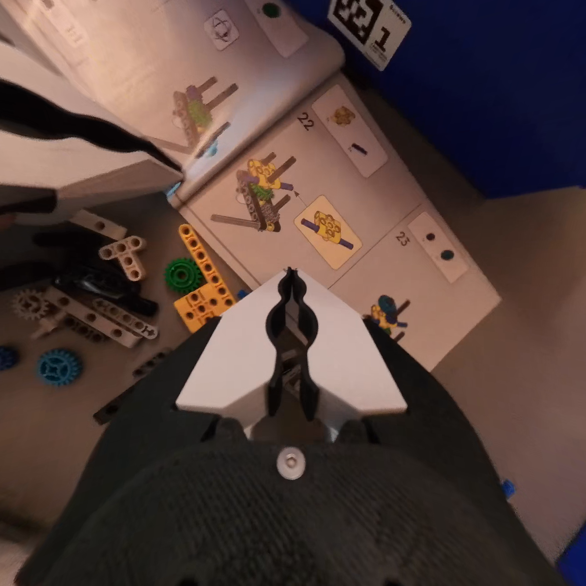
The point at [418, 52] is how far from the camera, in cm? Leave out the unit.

11.9

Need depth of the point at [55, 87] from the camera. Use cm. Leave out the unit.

9.6

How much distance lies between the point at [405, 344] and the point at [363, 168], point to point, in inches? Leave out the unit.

4.8

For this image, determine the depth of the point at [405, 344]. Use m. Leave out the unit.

0.174

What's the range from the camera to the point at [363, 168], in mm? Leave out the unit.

156

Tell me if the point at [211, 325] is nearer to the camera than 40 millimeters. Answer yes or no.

No

